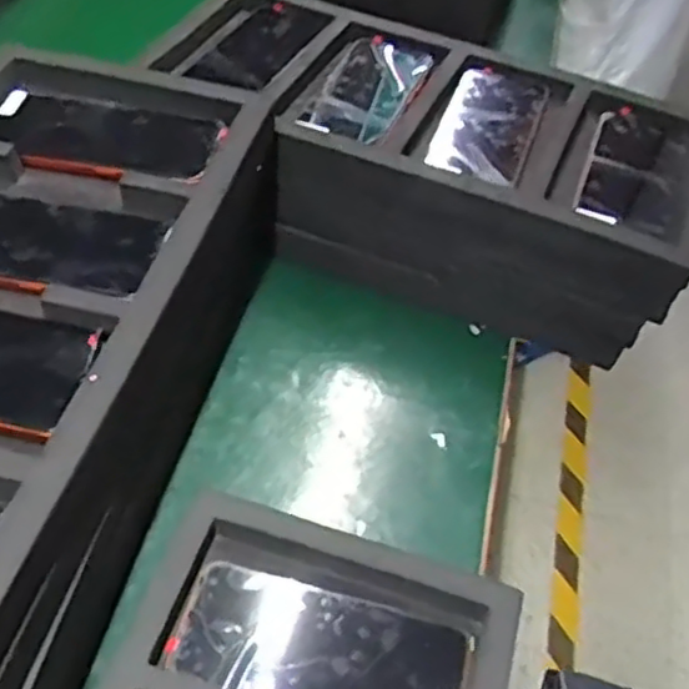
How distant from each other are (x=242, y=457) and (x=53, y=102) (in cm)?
30.5

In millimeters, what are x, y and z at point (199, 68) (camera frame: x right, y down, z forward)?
(-133, -251, 756)

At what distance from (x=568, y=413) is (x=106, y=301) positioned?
1.333 meters

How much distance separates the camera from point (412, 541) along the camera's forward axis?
21.78 inches

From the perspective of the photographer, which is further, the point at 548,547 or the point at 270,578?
the point at 548,547

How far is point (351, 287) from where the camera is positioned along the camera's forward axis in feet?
2.414

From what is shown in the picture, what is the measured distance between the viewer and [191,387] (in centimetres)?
60.7

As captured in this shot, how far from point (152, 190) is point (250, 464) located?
0.201 metres

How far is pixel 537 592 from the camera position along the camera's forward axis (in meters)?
1.373

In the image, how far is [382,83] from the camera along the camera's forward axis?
29.28 inches

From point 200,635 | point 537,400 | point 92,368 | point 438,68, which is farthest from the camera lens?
point 537,400

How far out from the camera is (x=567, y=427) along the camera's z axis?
161.5cm

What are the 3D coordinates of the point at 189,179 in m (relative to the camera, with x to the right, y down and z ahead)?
(-0.110, -0.116, 0.581)

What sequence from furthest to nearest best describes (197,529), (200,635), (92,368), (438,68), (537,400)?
1. (537,400)
2. (438,68)
3. (197,529)
4. (200,635)
5. (92,368)

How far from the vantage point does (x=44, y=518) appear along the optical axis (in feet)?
1.218

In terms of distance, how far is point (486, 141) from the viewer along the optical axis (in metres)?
0.708

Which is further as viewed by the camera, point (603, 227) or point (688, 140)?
point (688, 140)

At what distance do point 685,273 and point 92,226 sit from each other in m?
0.417

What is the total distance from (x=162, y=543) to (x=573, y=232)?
0.372 meters

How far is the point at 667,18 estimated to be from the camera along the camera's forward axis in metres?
1.321

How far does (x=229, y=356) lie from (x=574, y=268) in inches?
11.12

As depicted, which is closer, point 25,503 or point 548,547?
point 25,503

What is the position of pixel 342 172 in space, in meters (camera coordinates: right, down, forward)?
(-0.002, -0.138, 0.667)
